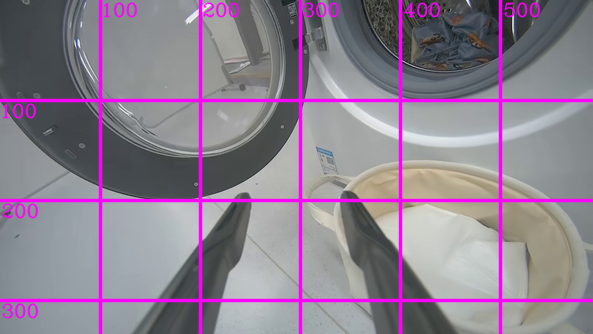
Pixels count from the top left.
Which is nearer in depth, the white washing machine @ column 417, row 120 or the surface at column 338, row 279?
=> the white washing machine @ column 417, row 120
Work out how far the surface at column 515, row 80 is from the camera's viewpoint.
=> about 281 millimeters
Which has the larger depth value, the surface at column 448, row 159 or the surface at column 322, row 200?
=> the surface at column 322, row 200
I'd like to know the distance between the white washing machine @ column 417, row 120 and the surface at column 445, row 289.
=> about 281 millimeters
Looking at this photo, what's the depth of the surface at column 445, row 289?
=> about 332 millimeters
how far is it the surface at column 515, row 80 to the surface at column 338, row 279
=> about 464 millimeters
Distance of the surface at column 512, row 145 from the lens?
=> about 310 millimeters
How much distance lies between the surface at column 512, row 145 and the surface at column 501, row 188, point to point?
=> about 70 millimeters
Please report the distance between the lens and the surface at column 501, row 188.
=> about 341 millimeters
